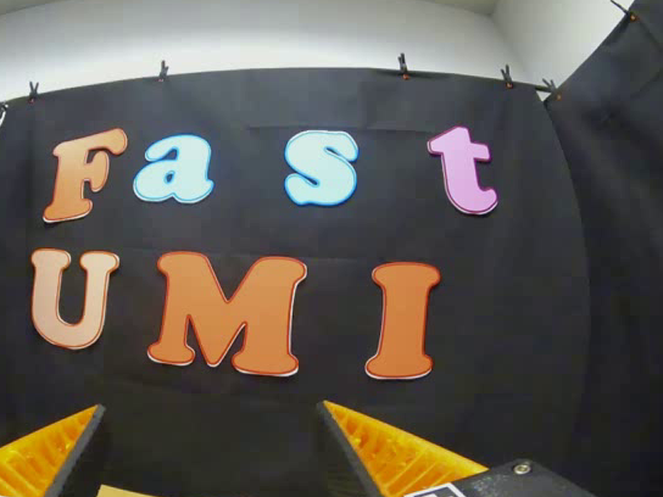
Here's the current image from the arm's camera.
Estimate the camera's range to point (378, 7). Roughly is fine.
2.12 meters
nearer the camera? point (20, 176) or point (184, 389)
Point (184, 389)
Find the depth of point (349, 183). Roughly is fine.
1.04 meters
